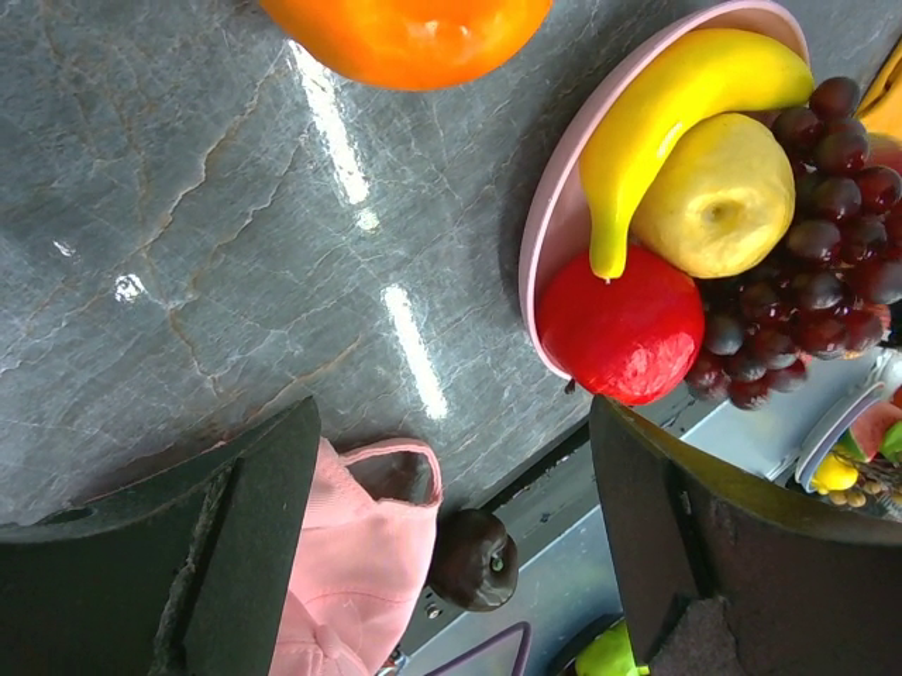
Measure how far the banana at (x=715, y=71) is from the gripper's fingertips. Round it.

Around 18 cm, I'd say.

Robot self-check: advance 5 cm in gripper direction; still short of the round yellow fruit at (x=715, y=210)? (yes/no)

Yes.

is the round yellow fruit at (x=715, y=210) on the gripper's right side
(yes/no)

Yes.

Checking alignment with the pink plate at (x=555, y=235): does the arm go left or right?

The pink plate at (x=555, y=235)? right.

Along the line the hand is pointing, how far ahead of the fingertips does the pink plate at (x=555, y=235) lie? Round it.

Around 11 cm to go.

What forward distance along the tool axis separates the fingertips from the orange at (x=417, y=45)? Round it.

Around 5 cm forward.

